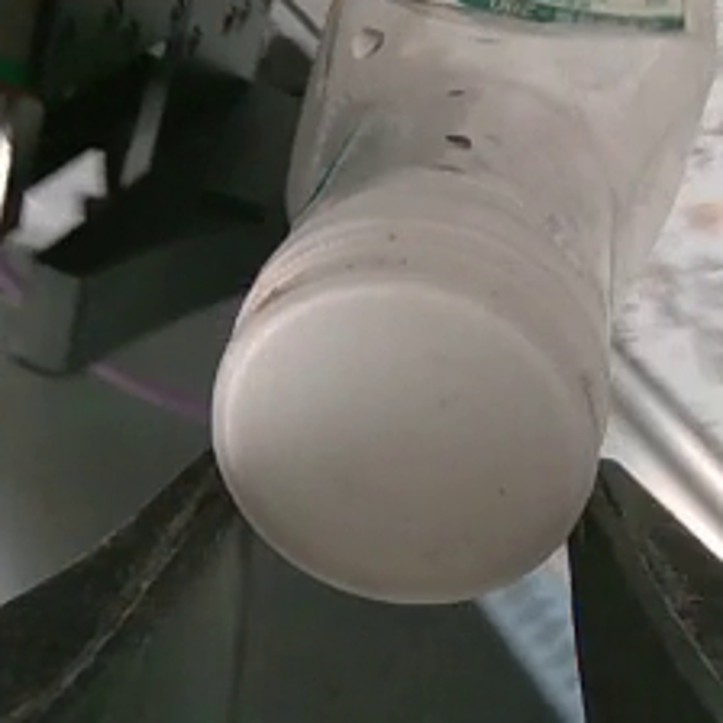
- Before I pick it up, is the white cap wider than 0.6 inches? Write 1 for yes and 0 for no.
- 1
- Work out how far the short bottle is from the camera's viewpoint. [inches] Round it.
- 7 inches
